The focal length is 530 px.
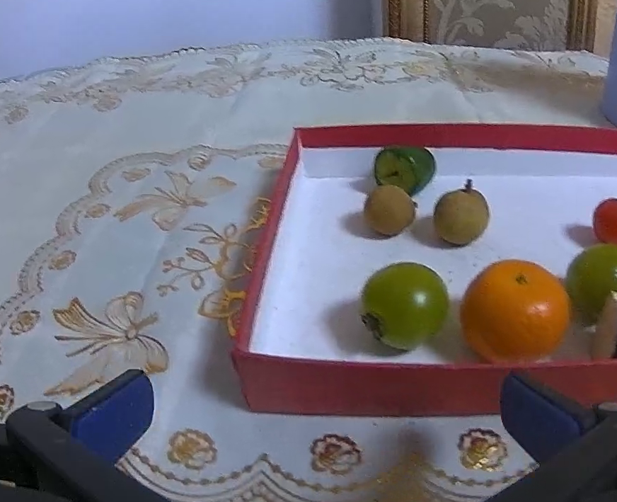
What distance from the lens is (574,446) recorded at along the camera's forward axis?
75 mm

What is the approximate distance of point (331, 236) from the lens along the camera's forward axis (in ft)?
0.877

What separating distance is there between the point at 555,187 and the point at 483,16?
1.921 feet

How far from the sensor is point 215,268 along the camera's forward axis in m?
0.254

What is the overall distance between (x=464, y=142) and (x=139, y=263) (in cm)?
19.5

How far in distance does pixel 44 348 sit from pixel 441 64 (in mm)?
438

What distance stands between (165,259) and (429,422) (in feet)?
0.508

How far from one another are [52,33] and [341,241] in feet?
2.621

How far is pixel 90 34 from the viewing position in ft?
2.631

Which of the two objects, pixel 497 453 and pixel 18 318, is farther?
pixel 18 318

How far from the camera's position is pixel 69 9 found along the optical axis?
77.8 cm

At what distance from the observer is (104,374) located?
202 millimetres

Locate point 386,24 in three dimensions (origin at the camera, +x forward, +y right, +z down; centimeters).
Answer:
(73.9, 11.6, -34.1)

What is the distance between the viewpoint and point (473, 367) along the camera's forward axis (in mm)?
154

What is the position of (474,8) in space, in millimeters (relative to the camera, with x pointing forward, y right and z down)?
(742, 260, -384)

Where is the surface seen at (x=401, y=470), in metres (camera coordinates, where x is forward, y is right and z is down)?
(0.160, 0.030, 0.072)

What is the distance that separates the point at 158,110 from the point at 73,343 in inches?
11.03

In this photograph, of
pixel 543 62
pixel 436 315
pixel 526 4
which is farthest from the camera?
pixel 526 4

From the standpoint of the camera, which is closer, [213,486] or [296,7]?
[213,486]

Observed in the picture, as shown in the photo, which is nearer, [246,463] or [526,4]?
[246,463]

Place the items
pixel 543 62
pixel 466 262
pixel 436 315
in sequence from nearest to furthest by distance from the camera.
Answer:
1. pixel 436 315
2. pixel 466 262
3. pixel 543 62

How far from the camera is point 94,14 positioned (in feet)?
2.586

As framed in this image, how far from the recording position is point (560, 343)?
0.635 feet
